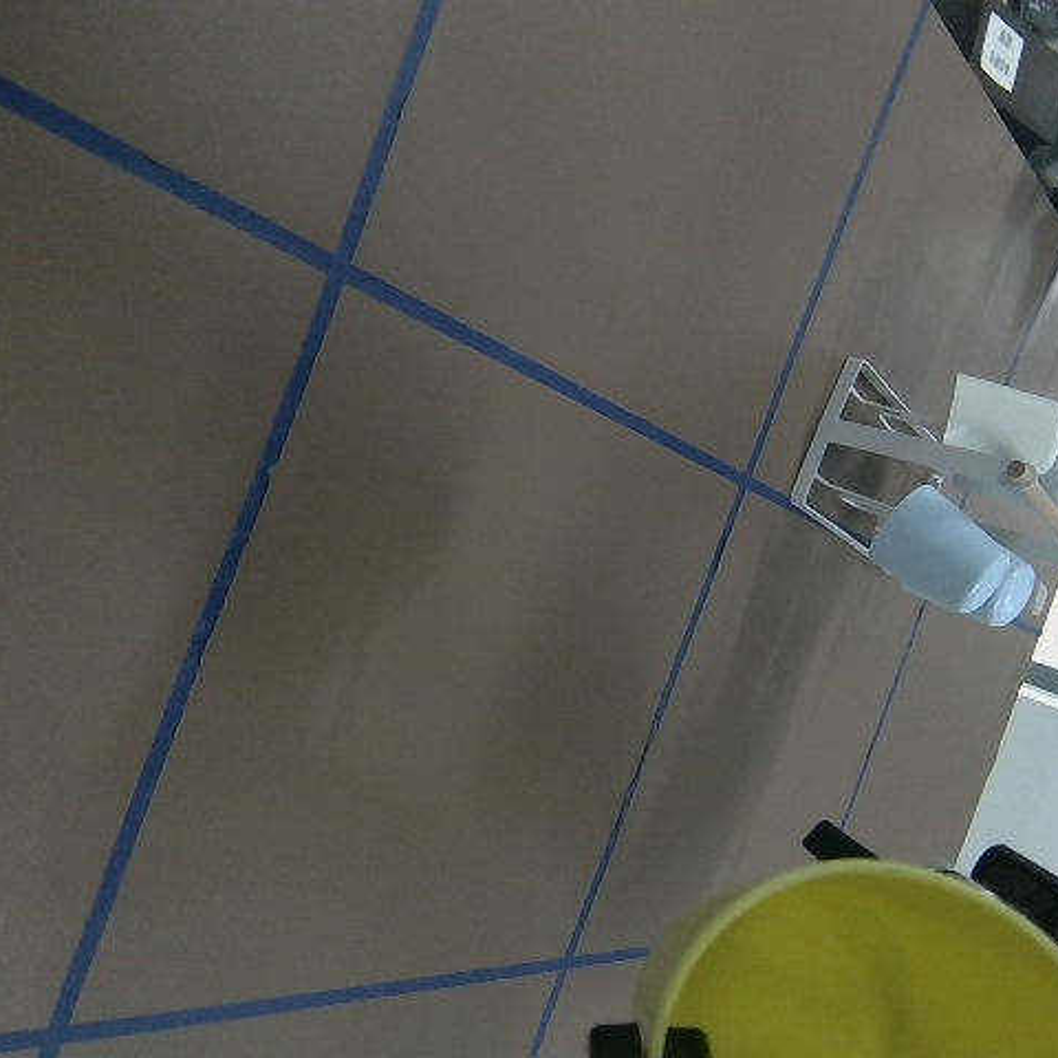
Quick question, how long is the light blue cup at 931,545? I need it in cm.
It's about 9.7 centimeters long.
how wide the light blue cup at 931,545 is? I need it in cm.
Somewhere near 6.9 centimeters.
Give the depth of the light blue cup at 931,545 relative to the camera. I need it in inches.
30.3 inches or so.
